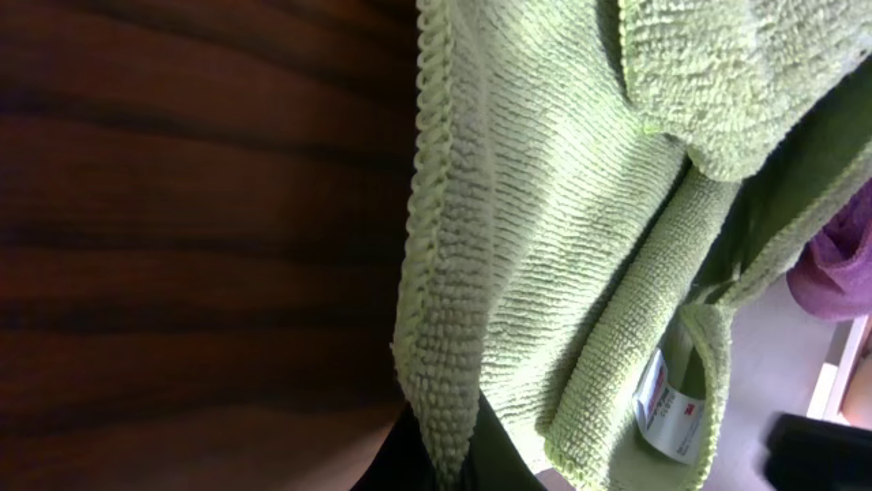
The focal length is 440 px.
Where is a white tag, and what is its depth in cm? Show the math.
Pixel: (668, 409)
Endpoints: (642, 433), (685, 396)
Apparent size = √((685 − 642)² + (433 − 396)²) = 57 px
Physical size ≈ 1.8 cm
Depth = focal length × physical size / apparent size = 440 × 1.8 / 57 = 13.9 cm
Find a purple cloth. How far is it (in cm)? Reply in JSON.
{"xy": [831, 273], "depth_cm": 23.2}
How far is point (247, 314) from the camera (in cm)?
7.0
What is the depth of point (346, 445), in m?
0.090
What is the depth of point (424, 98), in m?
0.075
